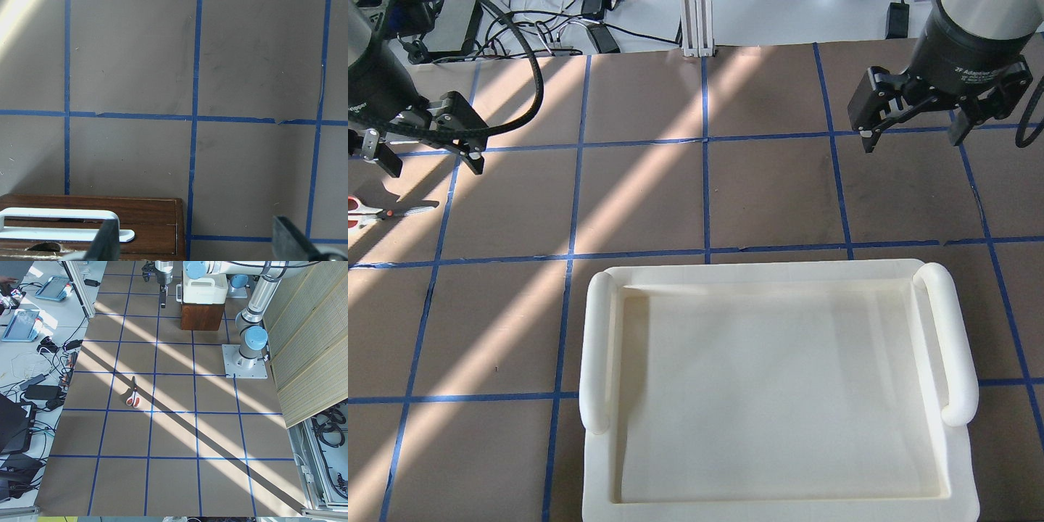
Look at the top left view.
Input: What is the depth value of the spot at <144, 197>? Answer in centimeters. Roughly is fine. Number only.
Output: 49
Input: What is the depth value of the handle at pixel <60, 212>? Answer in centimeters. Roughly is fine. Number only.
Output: 34
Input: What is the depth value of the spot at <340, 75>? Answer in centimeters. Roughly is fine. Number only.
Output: 46
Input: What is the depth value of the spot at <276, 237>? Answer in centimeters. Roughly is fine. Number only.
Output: 14
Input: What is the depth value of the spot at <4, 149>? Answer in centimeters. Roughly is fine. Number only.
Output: 48
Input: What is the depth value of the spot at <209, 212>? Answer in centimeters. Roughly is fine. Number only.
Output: 49
